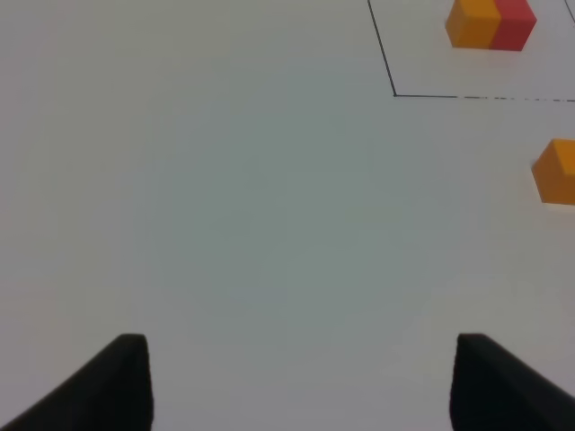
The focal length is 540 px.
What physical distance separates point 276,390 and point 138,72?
0.32 m

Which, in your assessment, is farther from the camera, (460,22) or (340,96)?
(460,22)

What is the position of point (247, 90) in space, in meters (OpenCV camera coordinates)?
(-0.042, -0.120, 0.510)

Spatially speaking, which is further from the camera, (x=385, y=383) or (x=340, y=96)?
(x=340, y=96)

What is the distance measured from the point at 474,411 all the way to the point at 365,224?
0.32 m

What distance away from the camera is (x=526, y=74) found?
57.3 centimetres

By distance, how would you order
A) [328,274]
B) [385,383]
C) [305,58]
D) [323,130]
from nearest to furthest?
[385,383], [328,274], [323,130], [305,58]

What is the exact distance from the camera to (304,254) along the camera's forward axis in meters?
0.41

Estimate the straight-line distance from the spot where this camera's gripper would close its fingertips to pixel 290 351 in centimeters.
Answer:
24.0

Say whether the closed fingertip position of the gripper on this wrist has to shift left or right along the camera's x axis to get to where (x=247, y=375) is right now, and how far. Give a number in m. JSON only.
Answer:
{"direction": "left", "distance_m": 0.032}

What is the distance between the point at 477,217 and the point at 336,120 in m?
0.15

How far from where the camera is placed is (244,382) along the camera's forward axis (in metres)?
0.34

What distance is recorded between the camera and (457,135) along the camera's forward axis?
505 mm

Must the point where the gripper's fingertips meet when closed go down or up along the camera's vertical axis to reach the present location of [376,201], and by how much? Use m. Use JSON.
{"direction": "up", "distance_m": 0.044}

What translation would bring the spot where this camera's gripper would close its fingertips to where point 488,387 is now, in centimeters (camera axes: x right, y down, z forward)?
(3.4, 0.2, -1.9)

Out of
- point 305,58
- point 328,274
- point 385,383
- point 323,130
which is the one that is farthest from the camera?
point 305,58

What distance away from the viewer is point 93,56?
0.51m

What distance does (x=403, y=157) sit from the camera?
0.48 metres

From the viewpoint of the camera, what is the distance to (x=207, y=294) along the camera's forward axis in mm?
376

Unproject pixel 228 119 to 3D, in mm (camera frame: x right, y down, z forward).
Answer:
(-57, -88, 484)

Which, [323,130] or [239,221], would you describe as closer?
[239,221]

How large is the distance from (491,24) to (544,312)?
32.2 cm

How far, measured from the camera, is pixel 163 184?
43.2 cm

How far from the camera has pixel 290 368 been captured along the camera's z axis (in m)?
0.35

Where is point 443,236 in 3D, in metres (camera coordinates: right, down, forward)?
(0.119, 0.014, 0.430)

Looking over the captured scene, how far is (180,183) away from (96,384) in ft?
1.15

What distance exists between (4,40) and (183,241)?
285mm
